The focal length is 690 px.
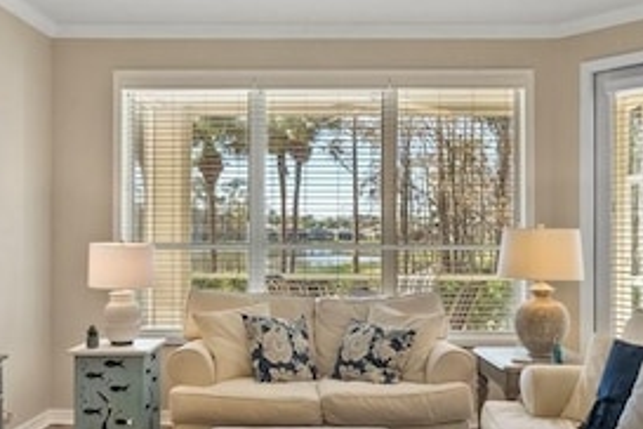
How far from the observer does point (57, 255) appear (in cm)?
486

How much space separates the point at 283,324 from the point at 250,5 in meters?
2.00

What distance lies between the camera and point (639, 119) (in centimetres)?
445

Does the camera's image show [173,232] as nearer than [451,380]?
No

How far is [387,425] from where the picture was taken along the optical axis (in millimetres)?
3611

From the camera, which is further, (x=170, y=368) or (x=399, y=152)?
(x=399, y=152)

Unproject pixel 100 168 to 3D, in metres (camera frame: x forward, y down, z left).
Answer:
(4.90, -0.31, 1.55)

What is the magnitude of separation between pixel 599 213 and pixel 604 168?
0.98 feet

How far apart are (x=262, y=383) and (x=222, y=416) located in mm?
367

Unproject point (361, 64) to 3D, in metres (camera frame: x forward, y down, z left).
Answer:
(4.87, -1.02, -0.28)

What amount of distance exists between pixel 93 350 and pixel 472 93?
9.96 ft

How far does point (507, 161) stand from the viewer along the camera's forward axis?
4859mm

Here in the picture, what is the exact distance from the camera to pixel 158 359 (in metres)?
4.61

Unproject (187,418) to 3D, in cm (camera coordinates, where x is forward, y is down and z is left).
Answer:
(361, 109, 71)

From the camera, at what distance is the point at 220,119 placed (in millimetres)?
4940

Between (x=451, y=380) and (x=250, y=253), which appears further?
(x=250, y=253)

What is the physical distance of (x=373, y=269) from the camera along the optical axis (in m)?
4.87

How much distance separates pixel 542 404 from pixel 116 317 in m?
2.51

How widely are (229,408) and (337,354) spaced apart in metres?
0.83

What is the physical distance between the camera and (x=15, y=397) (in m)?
4.28

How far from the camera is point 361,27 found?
482 centimetres
